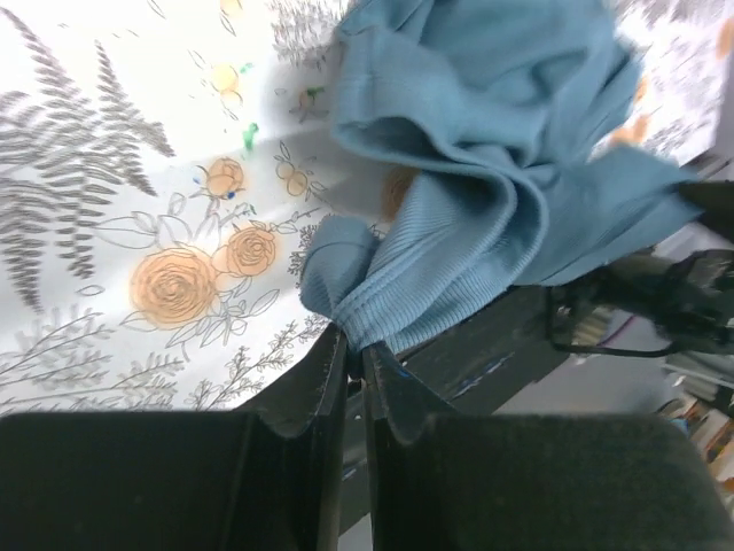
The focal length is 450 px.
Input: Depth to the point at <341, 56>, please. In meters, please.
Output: Somewhere near 0.228 meters.
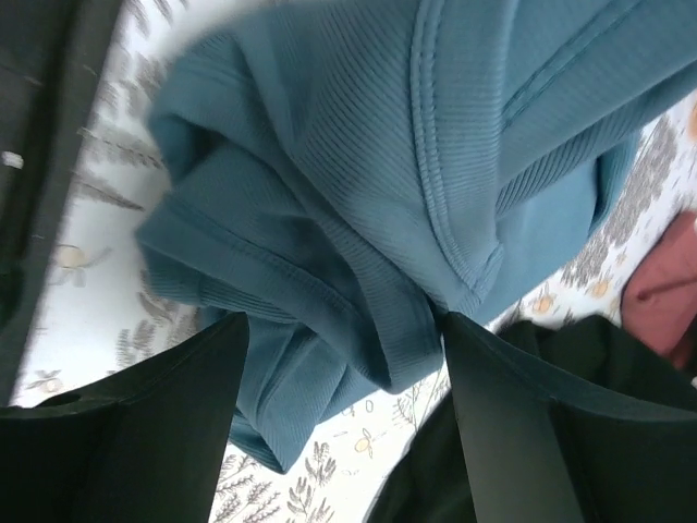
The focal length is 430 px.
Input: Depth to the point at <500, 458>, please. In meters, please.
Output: Somewhere near 0.094 meters.
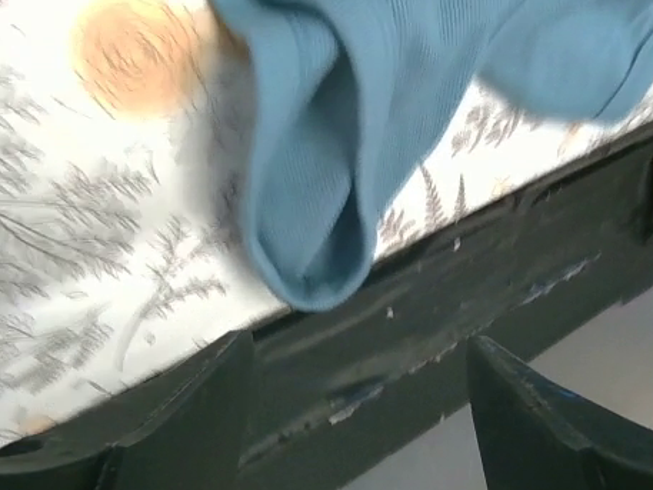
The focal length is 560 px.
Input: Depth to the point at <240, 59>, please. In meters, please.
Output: Somewhere near 0.202 meters.
